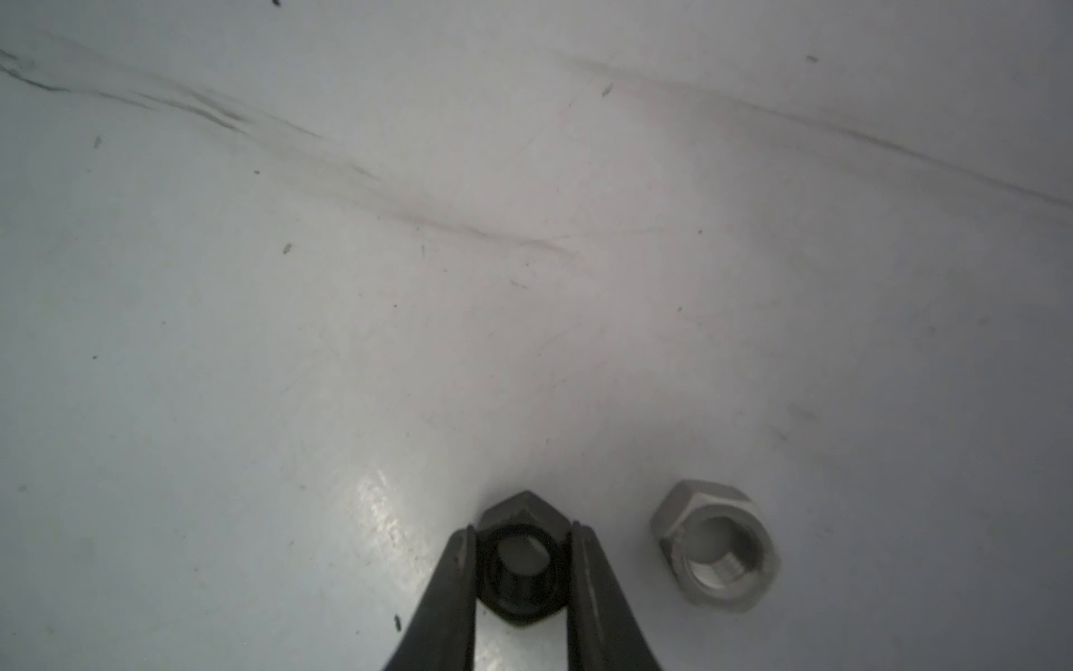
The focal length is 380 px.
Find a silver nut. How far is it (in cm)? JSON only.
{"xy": [717, 543], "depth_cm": 9.3}
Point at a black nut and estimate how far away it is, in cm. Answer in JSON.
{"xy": [523, 532], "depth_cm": 9.0}
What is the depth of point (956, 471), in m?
0.090
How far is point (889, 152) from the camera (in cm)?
9.5
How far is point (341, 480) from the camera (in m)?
0.102
